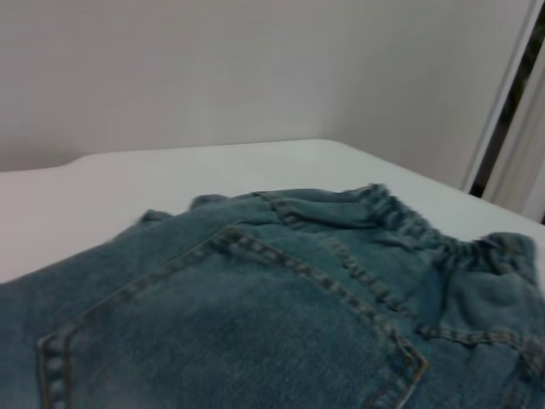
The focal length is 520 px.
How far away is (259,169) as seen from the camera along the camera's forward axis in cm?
54.5

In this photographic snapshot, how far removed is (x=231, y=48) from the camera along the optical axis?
548 mm

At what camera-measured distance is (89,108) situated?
1.481 feet

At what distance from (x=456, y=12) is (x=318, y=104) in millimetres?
381

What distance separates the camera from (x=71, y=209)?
1.173ft

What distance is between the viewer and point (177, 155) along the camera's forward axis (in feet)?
1.725

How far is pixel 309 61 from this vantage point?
0.658 metres

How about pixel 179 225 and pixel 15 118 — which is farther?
pixel 15 118

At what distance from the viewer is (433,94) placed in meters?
0.976

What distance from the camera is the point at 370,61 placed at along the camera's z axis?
76.7 centimetres

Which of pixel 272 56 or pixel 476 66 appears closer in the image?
pixel 272 56

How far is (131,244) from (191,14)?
333mm

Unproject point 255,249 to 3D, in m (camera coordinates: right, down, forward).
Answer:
(-0.005, 0.019, 0.234)

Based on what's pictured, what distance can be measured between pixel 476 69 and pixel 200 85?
75.7cm

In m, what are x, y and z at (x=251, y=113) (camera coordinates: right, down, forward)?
(-0.018, -0.111, 0.615)

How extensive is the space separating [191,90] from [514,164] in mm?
1634

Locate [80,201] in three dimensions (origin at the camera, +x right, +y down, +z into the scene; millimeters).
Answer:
(-133, -4, 373)

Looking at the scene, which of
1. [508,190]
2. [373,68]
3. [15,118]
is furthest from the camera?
[508,190]

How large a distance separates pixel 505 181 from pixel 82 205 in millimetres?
1821

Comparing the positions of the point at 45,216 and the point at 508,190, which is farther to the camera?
the point at 508,190

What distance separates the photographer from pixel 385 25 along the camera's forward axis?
75.4 cm

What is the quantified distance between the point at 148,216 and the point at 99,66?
16.1 cm

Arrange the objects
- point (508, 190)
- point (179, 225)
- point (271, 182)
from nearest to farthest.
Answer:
point (179, 225), point (271, 182), point (508, 190)
